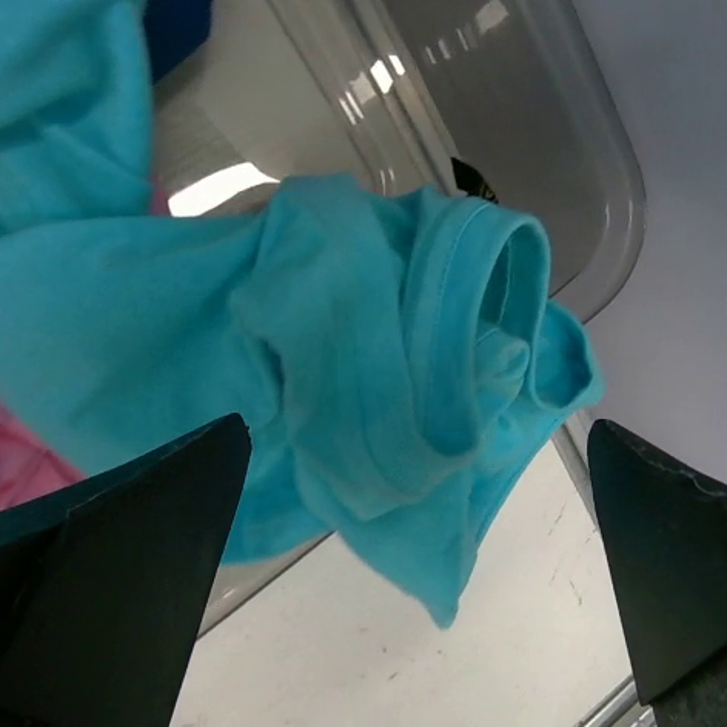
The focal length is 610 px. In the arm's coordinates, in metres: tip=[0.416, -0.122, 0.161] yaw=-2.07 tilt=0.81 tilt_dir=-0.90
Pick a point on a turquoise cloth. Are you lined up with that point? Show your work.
Turquoise cloth: pixel (384, 341)
Spot straight below the gripper: (377, 405)
Gap right in the image ≈ 0.003 m
Gap up in the image ≈ 0.019 m
Image right, in the arm's axes = (cos(yaw), sin(yaw)) = (cos(-2.07), sin(-2.07)) = (-0.479, -0.878)
Image up, in the arm's axes = (-sin(yaw), cos(yaw)) = (0.878, -0.479)
Move = gap right × image right + gap up × image up = 0.003 × (-0.479, -0.878) + 0.019 × (0.878, -0.479) = (0.015, -0.012) m
Target = tip + move = (0.416, -0.122) + (0.015, -0.012) = (0.431, -0.134) m
Length of the move = √(0.015² + (-0.012)²) = 0.019 m
Lined up (within 0.02 m)? 0.019 < 0.02, so yes
